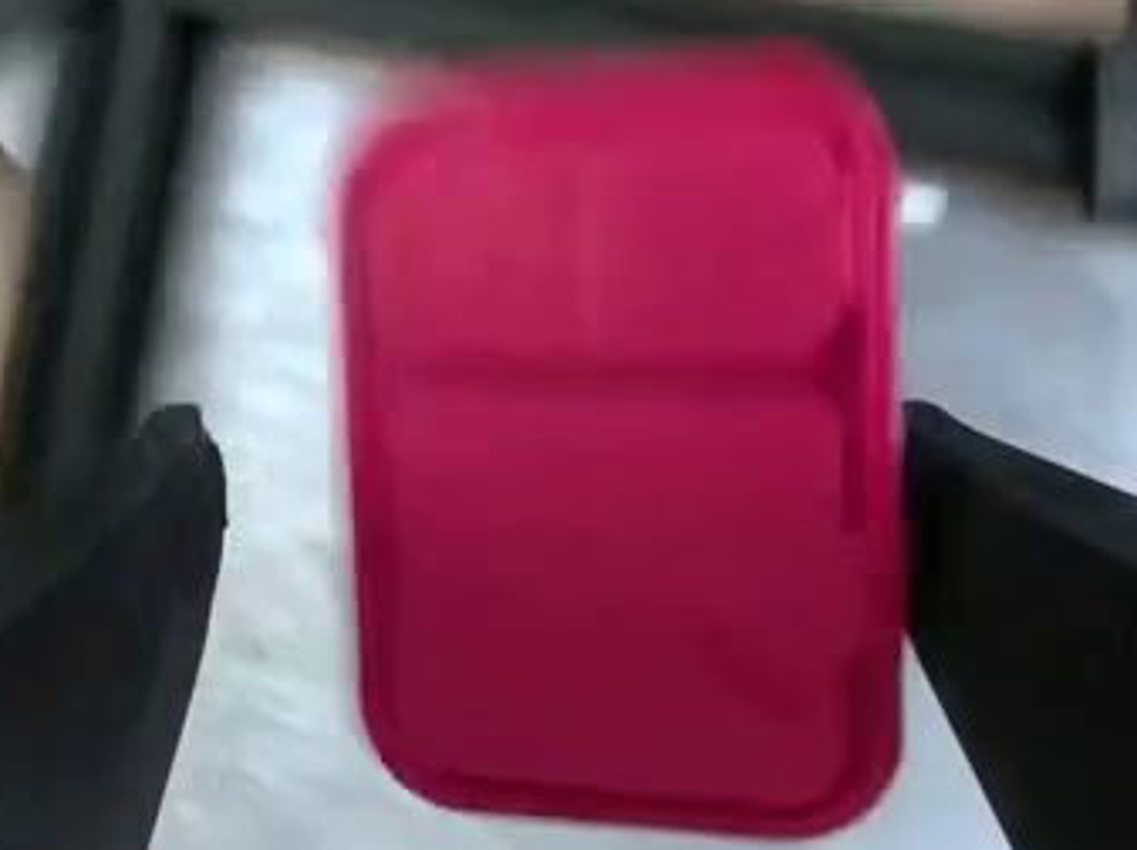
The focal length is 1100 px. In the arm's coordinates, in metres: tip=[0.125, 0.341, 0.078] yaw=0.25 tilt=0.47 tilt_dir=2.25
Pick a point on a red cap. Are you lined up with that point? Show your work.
Red cap: at (629, 433)
Going straight down, the gripper lands at: (545, 465)
Error right in the image: about 0.008 m
Error up in the image: about 0.004 m
Image right, in the arm's axes = (cos(yaw), sin(yaw)) = (cos(0.25), sin(0.25)) = (0.969, 0.247)
Image up, in the arm's axes = (-sin(yaw), cos(yaw)) = (-0.247, 0.969)
Move = error right * image right + error up * image up = 0.008 * (0.969, 0.247) + 0.004 * (-0.247, 0.969) = (0.007, 0.006) m
New position = tip + move = (0.125, 0.341) + (0.007, 0.006) = (0.132, 0.347) m
Length of the move = sqrt(0.007^2 + 0.006^2) = 0.009 m
Lined up (within 0.02 m)? 0.009 < 0.02, so yes
